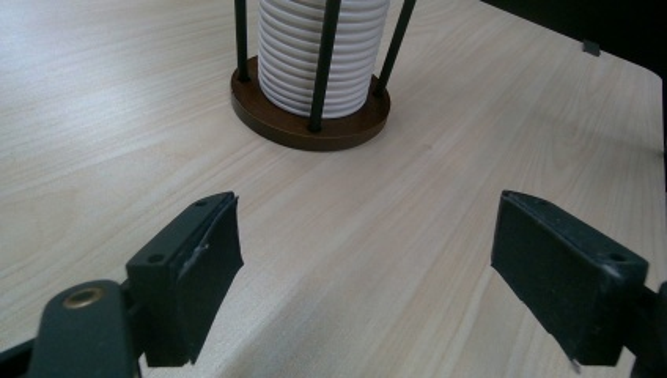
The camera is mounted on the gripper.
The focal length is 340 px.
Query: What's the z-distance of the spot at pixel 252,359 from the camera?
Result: Close to 12 centimetres.
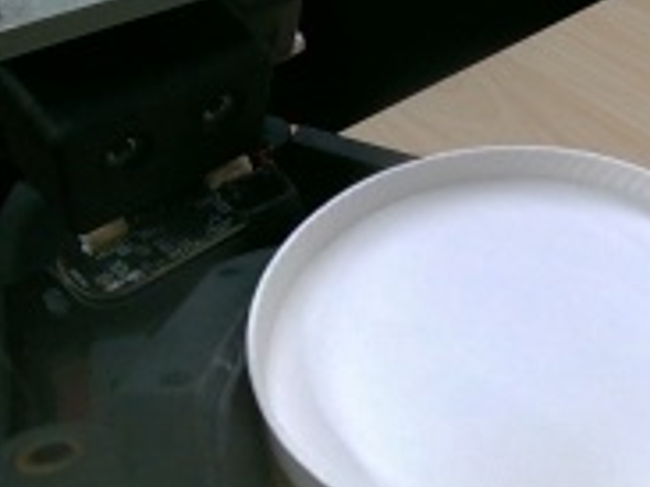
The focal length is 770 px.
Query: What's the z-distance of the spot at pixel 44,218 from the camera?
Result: Close to 16 centimetres.
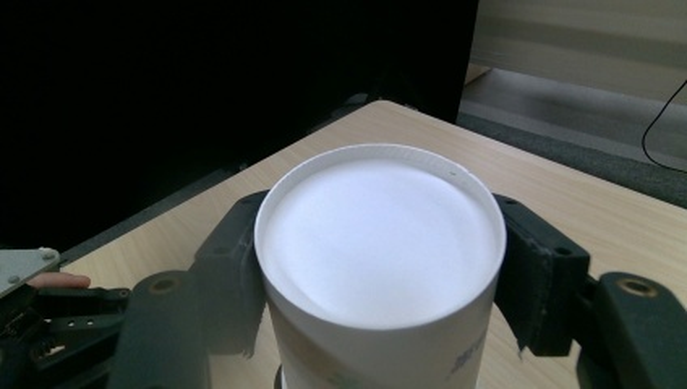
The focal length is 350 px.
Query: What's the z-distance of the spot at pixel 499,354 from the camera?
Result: Close to 27 centimetres.
